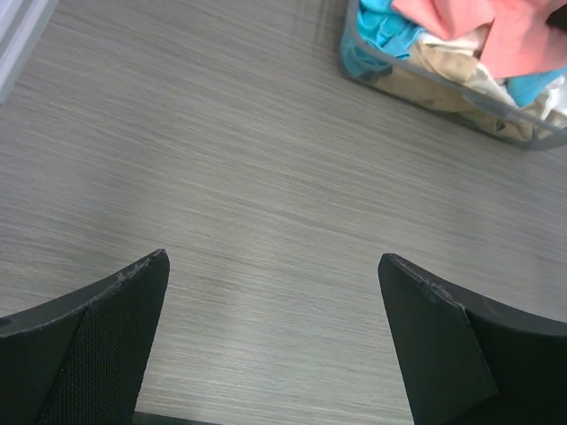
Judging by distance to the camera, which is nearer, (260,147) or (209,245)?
(209,245)

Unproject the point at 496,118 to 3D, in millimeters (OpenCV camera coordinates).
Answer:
(297, -131, 487)

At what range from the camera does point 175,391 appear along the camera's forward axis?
34.1 centimetres

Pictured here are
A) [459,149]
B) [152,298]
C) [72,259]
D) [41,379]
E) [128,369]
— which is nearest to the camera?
[41,379]

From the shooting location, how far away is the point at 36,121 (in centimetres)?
36.1

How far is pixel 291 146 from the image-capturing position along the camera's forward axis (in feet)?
1.443

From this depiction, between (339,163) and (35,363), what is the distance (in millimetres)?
416

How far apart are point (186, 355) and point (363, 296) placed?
0.209 m

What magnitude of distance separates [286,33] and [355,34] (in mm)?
104

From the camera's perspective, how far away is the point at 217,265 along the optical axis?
38.0cm

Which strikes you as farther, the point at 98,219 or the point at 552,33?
the point at 552,33

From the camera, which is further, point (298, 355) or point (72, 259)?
point (298, 355)

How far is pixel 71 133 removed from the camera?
368 millimetres

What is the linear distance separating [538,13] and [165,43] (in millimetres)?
449

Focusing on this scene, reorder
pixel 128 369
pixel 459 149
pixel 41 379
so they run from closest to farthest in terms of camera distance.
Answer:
pixel 41 379
pixel 128 369
pixel 459 149

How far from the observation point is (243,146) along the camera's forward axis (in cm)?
42.2

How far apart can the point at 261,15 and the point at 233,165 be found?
22.1 centimetres

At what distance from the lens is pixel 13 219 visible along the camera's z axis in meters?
0.335

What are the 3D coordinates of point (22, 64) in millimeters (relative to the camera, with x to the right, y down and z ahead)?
(-276, -157, 371)

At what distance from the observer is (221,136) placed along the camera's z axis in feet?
1.366

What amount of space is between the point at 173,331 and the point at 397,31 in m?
0.460

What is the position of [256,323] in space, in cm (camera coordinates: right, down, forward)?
(-2.9, 11.9, 37.8)

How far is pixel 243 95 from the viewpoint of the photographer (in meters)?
0.437
